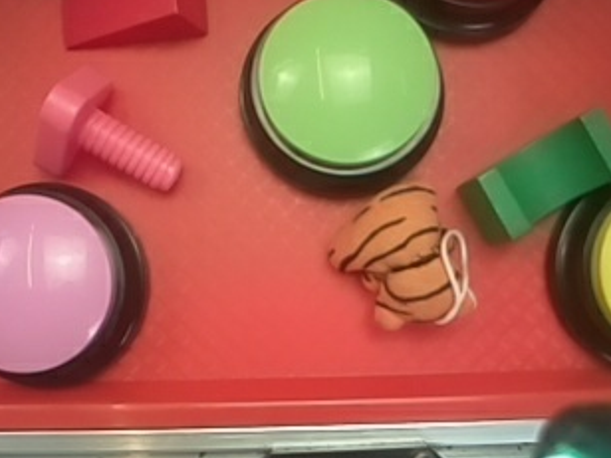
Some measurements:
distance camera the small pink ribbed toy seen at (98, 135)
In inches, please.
10.3 inches

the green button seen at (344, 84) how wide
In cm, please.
7.7 centimeters

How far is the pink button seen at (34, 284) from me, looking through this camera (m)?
0.252 meters

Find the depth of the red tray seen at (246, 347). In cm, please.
28.3 centimeters

